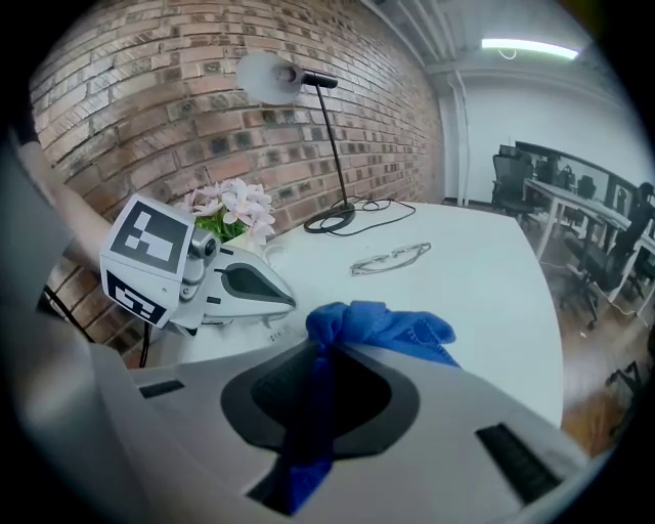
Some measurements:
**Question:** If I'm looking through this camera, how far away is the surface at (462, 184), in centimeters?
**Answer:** About 216.6 centimeters from the camera.

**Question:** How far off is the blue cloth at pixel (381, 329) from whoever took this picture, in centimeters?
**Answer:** Maybe 10.4 centimeters.

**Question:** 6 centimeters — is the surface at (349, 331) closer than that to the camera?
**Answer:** no

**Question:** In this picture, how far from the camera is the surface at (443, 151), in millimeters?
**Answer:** 2063 millimeters.

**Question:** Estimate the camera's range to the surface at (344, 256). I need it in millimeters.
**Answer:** 285 millimeters from the camera.

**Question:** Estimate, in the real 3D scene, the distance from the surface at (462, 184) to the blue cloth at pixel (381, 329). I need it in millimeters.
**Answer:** roughly 3578 millimeters

